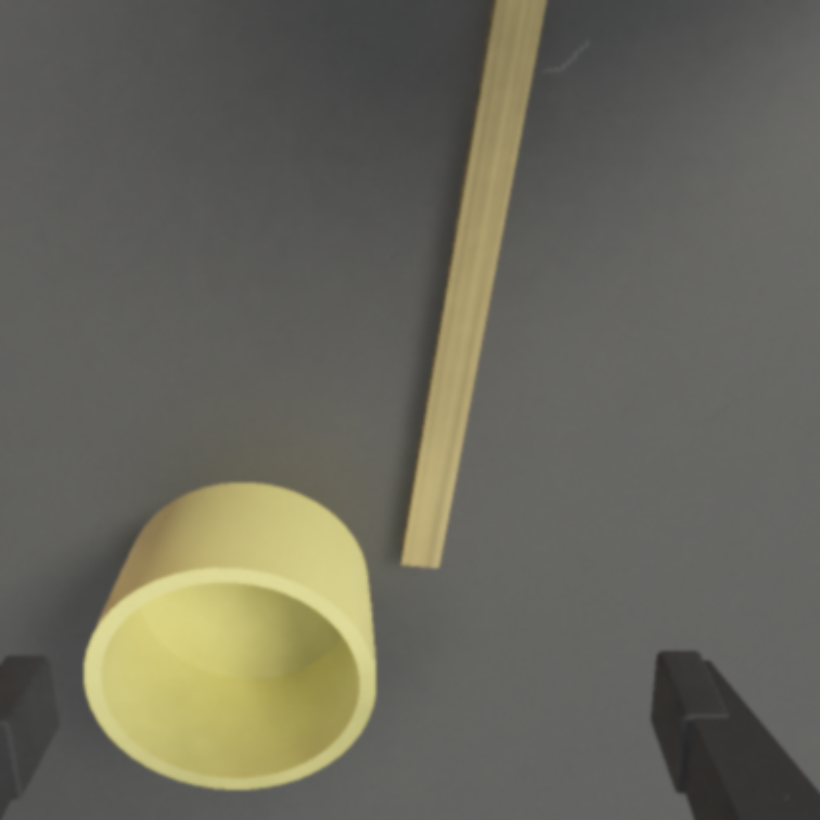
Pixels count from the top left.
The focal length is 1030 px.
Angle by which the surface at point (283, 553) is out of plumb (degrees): 2
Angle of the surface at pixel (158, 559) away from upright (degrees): 3
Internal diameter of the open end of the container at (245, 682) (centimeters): 5
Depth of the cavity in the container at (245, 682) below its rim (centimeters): 3
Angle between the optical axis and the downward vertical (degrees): 27
